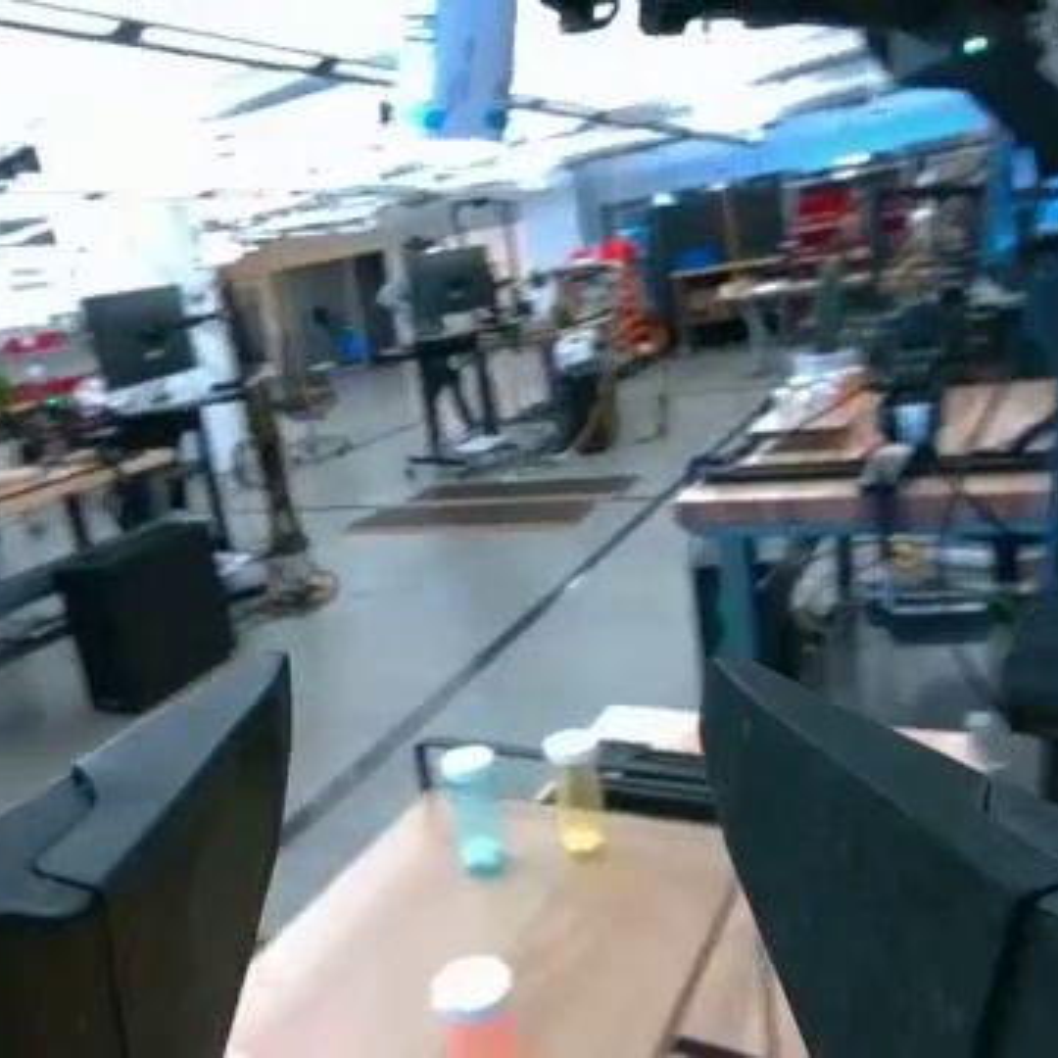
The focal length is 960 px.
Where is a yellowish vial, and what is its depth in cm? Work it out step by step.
Pixel: (571, 747)
Endpoints: (569, 729), (580, 855)
Span in pixels = √((580 − 569)² + (855 − 729)²) = 126 px
True span ≈ 6.8 cm
Distance = focal length × true span / span in pixels = 960 × 6.8 / 126 = 51.8 cm
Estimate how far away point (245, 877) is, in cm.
8.6
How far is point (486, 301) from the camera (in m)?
5.354
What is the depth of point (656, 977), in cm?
40.1
